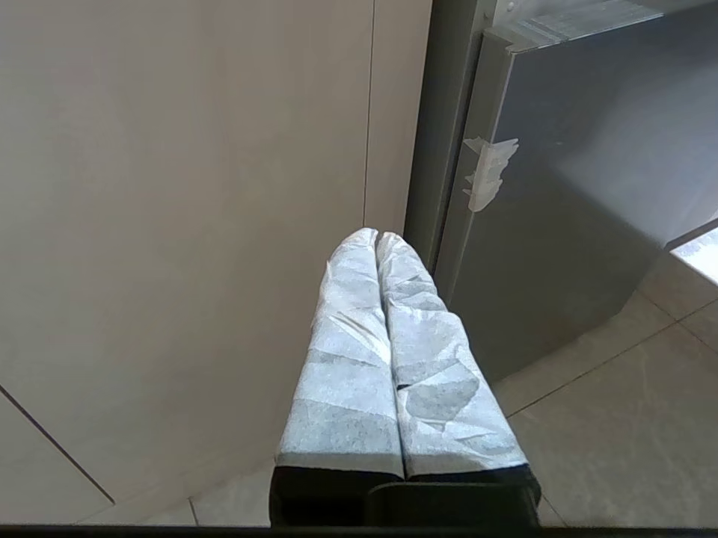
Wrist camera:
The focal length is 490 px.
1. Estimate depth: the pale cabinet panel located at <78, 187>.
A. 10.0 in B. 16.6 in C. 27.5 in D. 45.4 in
B. 16.6 in
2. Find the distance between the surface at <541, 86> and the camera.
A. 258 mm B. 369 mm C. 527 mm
C. 527 mm
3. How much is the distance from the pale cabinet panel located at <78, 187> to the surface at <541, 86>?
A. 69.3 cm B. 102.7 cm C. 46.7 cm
C. 46.7 cm
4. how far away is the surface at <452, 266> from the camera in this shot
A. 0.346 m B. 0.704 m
B. 0.704 m
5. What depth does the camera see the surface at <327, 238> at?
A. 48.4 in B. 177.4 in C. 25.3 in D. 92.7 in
C. 25.3 in
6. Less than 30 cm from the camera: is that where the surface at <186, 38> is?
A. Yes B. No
B. No
